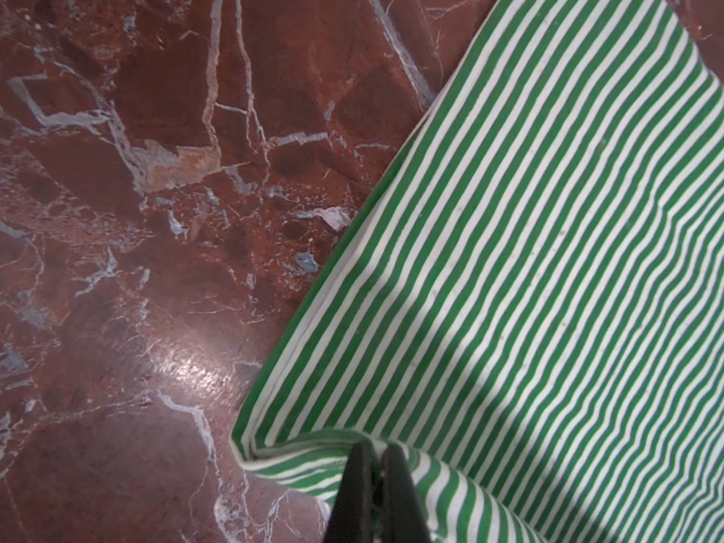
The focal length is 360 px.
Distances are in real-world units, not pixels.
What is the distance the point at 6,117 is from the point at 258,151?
0.091m

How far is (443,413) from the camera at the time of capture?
0.181 meters

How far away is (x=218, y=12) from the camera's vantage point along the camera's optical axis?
0.149m

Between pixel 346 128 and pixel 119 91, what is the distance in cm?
9.1

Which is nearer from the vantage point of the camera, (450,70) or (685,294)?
(450,70)

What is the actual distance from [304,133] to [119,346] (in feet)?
0.381

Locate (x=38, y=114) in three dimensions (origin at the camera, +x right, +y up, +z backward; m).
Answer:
(-0.124, 0.057, -0.144)

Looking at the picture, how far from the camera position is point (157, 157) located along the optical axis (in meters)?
0.152

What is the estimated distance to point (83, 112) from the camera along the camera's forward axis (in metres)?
0.146

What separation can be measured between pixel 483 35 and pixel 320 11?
0.076m

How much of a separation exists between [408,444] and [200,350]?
10.7 centimetres

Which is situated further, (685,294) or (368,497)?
(685,294)

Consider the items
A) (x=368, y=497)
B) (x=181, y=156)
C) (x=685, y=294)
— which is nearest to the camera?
(x=368, y=497)

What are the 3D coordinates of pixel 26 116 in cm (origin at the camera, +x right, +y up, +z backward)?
(-12.8, 5.6, -14.4)

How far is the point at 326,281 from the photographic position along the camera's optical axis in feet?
0.550

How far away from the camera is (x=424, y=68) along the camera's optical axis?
0.539 feet

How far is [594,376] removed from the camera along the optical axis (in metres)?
0.196

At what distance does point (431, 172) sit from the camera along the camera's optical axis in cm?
16.8

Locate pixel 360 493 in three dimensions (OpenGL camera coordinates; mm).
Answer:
(0, -44, -76)

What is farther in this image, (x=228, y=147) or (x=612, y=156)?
(x=612, y=156)

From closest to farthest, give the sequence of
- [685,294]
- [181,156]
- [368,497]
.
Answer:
[368,497], [181,156], [685,294]

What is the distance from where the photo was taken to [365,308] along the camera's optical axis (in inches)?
6.67

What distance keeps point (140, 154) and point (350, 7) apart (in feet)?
0.352
